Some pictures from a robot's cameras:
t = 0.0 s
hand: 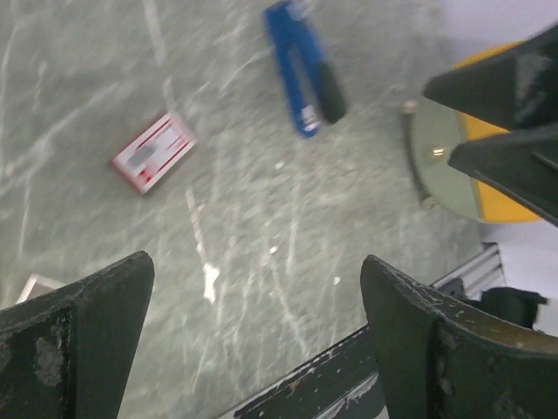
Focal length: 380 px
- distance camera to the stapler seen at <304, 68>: 41.7 cm.
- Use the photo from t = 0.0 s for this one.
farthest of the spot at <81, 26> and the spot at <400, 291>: The spot at <81, 26>.
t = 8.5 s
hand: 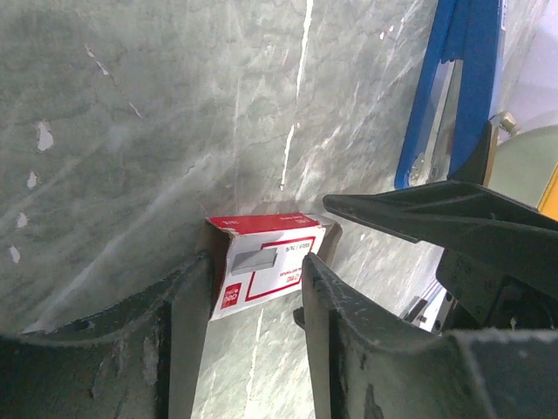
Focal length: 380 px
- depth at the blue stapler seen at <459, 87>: 25.6 cm.
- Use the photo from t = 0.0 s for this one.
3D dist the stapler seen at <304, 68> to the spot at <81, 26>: 22.2 cm.
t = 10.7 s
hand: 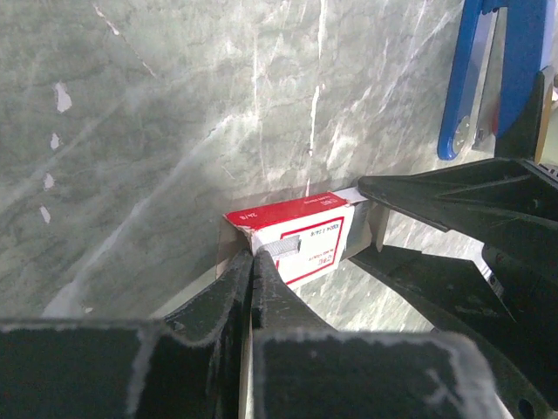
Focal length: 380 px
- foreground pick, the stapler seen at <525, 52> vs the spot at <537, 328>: The spot at <537, 328>.
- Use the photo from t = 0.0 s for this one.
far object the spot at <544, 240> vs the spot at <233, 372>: The spot at <544, 240>.
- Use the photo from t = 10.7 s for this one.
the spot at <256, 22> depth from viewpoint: 12.7 cm.
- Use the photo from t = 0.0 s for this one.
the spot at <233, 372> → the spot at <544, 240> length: 66.6 cm.
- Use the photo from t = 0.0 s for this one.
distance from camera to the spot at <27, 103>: 27.4 cm.
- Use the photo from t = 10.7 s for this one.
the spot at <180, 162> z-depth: 12.3 cm.
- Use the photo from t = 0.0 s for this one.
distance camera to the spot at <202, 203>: 36.1 cm.
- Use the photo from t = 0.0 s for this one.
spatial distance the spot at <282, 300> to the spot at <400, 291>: 32.2 cm.
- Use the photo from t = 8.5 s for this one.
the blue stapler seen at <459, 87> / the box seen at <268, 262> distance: 19.0 cm.
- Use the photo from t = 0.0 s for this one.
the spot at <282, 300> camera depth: 41.3 cm.
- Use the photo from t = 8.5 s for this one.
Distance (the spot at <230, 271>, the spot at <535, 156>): 41.5 cm.
